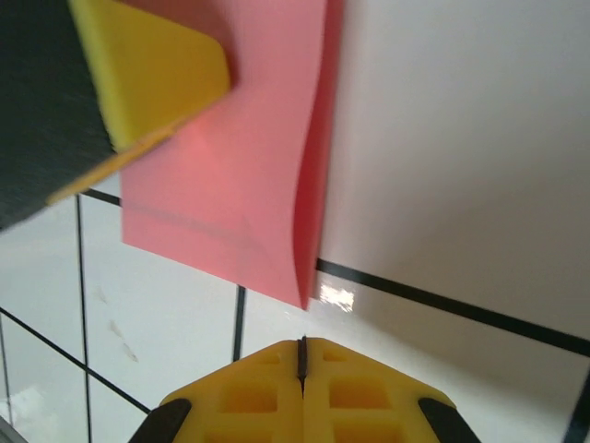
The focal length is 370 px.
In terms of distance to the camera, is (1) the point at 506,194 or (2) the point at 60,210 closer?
(1) the point at 506,194

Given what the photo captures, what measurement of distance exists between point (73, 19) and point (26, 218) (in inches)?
1.91

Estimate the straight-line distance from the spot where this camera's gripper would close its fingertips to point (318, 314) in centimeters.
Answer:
2.4

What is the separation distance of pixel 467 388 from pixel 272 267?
6.6cm

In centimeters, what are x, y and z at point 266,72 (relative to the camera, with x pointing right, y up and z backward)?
(-0.8, 4.6, -11.0)

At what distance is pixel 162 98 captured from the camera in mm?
91

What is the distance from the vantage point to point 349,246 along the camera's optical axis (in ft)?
0.349

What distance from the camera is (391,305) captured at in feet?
0.339

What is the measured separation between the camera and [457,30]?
0.083 metres

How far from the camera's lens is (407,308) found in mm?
101

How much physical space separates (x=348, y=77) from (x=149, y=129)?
0.053m

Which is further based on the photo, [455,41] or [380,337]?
[380,337]

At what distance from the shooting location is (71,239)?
18.1cm

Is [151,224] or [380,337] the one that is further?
[151,224]

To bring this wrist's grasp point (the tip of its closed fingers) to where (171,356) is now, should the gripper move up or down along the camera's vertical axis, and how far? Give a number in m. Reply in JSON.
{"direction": "down", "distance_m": 0.022}

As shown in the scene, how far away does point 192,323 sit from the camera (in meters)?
0.147

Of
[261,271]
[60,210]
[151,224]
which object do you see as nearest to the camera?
[261,271]

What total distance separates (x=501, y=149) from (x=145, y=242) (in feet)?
0.434

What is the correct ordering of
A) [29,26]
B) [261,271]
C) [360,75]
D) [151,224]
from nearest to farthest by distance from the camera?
1. [29,26]
2. [360,75]
3. [261,271]
4. [151,224]

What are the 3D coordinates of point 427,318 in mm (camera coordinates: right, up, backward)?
(36, -25, -99)

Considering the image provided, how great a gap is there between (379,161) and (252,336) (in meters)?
0.077

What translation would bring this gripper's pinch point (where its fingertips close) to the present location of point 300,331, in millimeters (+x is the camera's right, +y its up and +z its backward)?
(0, -1, -28)

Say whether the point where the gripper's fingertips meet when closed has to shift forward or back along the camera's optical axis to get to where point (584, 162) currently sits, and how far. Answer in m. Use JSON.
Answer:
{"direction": "back", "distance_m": 0.017}

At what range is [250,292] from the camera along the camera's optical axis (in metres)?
0.128

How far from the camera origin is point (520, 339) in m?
0.088

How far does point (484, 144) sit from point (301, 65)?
0.054 metres

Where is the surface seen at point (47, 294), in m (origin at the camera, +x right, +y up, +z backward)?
(-0.140, -0.039, -0.204)
